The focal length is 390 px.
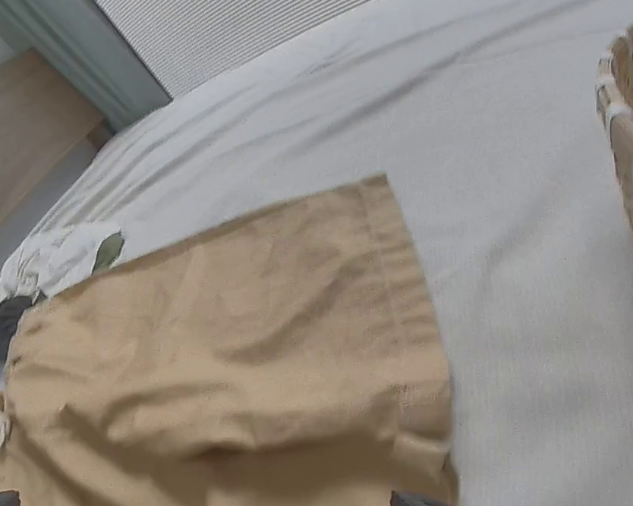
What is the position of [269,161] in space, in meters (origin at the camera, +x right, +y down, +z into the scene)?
(-0.054, -0.109, 0.467)

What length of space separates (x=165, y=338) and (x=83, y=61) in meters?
1.284

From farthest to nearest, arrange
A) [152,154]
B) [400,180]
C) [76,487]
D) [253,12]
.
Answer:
[253,12] > [152,154] > [400,180] > [76,487]

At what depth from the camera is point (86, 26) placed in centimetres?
105.9

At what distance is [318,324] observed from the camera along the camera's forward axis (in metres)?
0.242

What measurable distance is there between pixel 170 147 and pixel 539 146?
2.207 ft

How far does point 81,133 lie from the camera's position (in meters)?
1.212

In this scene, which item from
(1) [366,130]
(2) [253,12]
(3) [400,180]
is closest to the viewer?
(3) [400,180]

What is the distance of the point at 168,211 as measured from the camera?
51.8 cm

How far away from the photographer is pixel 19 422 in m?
0.246

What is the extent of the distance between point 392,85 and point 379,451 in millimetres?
419

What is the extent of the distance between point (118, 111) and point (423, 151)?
1.307 m

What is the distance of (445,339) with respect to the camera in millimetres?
205

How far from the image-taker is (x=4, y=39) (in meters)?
1.052

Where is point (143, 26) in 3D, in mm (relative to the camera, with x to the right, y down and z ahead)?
(-542, -801, 1177)

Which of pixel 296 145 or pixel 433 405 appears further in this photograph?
pixel 296 145

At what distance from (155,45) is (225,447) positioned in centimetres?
141.8

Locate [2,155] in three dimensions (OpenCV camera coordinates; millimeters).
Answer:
(-920, -332, 933)

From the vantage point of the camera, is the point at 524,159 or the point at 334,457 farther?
the point at 524,159

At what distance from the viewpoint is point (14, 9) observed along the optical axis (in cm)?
95.3

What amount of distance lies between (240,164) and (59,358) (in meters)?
0.325

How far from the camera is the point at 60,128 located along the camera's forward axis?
1136 mm

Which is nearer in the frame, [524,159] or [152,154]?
[524,159]
